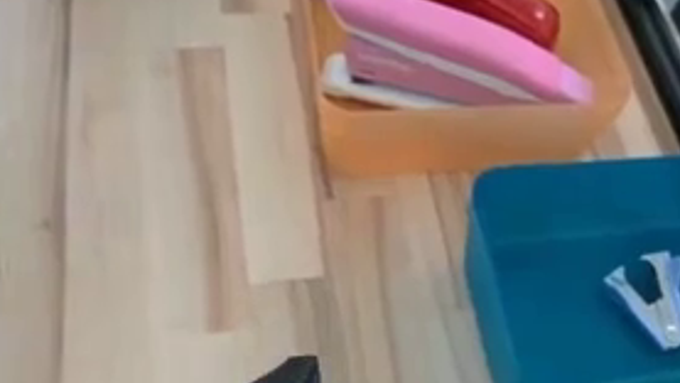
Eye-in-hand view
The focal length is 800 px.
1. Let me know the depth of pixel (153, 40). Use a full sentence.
Pixel (153, 40) appears at a camera distance of 542 mm.
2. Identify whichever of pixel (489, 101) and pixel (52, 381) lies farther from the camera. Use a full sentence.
Depth comparison of pixel (489, 101) and pixel (52, 381): the farther is pixel (489, 101).
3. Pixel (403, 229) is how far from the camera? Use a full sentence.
Seen from the camera, pixel (403, 229) lies at a depth of 470 mm.
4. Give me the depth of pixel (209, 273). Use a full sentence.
The distance from the camera to pixel (209, 273) is 445 mm.
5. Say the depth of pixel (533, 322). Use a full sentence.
Relative to the camera, pixel (533, 322) sits at a depth of 437 mm.
